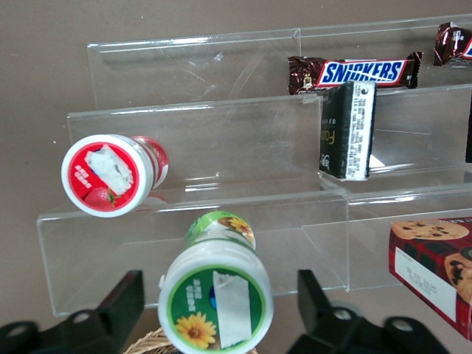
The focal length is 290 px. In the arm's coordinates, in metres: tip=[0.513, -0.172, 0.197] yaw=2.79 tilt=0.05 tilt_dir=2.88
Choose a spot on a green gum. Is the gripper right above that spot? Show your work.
Green gum: at (217, 313)
Where the gripper would land: (221, 275)
Offset right in the picture: about -0.002 m
Offset up in the picture: about -0.006 m
Picture right, in the arm's axes = (cos(yaw), sin(yaw)) = (cos(2.79), sin(2.79)) = (-0.939, 0.344)
Picture up, in the arm's axes = (-sin(yaw), cos(yaw)) = (-0.344, -0.939)
Move = offset right * picture right + offset up * picture up = -0.002 * (-0.939, 0.344) + (-0.006) * (-0.344, -0.939) = (0.004, 0.005) m
Goal = tip + move = (0.513, -0.172) + (0.004, 0.005) = (0.517, -0.167) m
Distance to move = sqrt(0.004^2 + 0.005^2) = 0.006 m
Lined up (within 0.02 m)? 0.006 < 0.02, so yes
